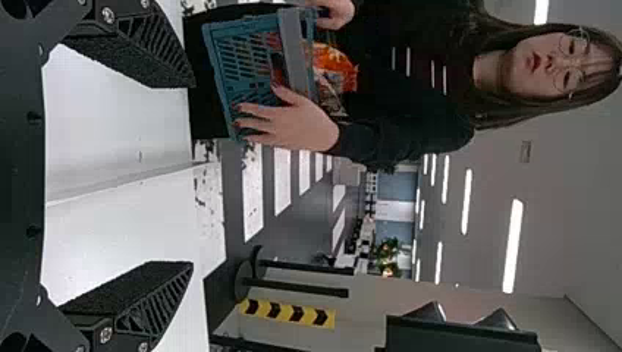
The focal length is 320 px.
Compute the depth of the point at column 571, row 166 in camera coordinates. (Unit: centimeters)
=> I'd estimate 275.2 cm.
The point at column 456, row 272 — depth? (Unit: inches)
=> I'd say 258.4 in.
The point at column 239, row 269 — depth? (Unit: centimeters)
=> Roughly 254.6 cm from the viewpoint.
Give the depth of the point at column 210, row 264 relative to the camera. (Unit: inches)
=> About 84.9 in from the camera.
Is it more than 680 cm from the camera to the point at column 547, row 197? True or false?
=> False.
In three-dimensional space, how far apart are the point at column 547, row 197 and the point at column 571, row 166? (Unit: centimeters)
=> approx 48.5 cm
